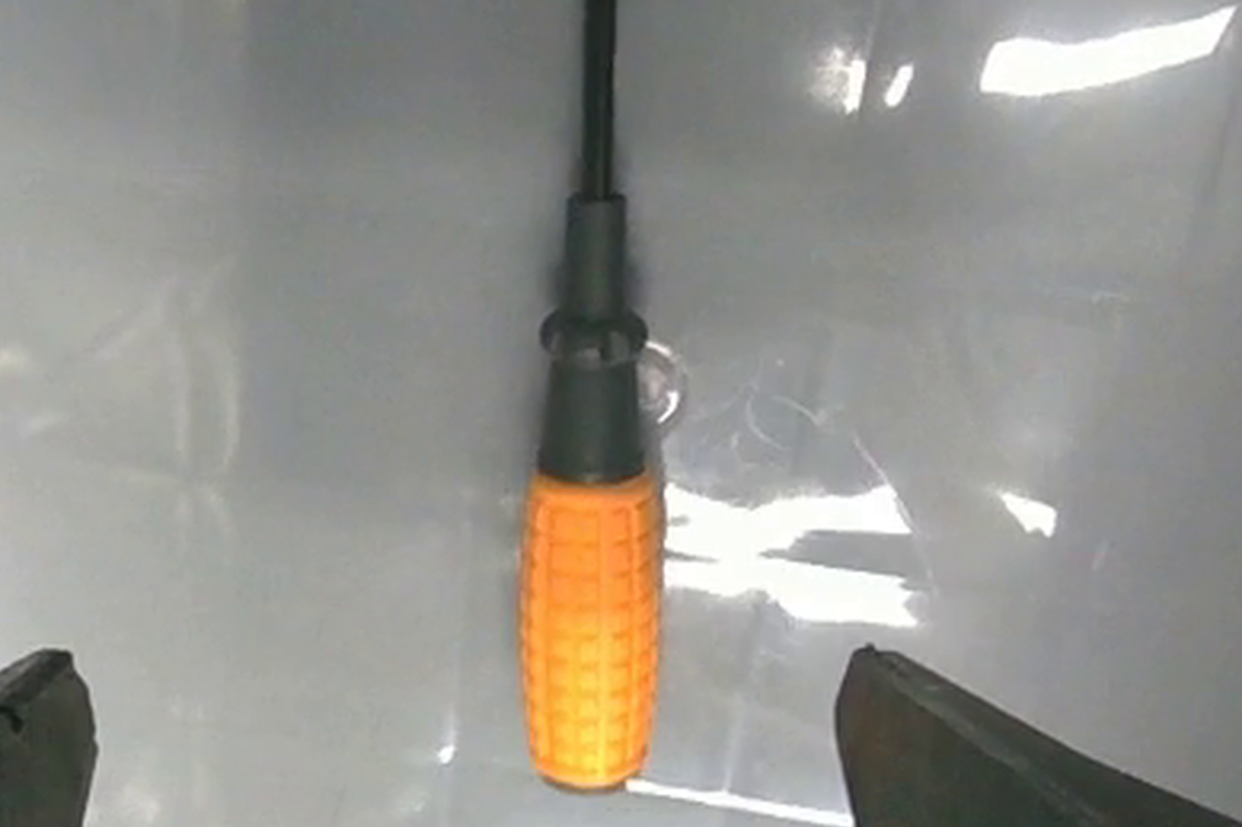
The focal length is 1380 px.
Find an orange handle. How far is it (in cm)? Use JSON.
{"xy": [585, 611], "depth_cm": 21.4}
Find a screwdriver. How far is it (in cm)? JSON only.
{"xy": [595, 515], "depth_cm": 20.9}
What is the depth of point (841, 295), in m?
0.209
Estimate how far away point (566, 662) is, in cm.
21.8
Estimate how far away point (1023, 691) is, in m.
0.234
